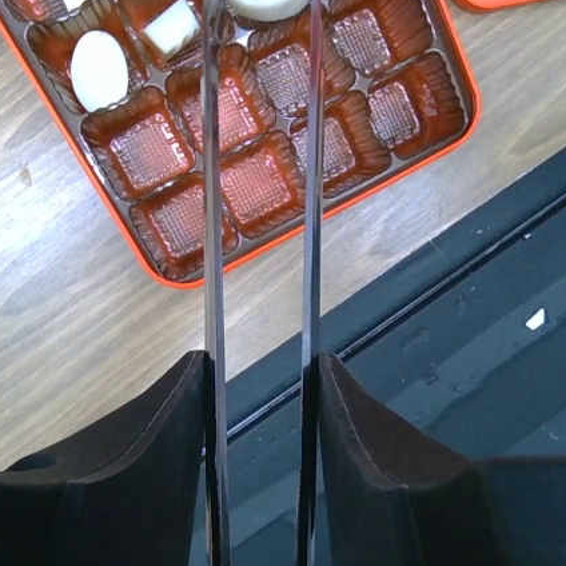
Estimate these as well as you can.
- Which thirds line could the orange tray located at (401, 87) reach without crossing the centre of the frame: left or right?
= right
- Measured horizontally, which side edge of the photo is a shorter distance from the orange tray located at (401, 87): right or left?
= right
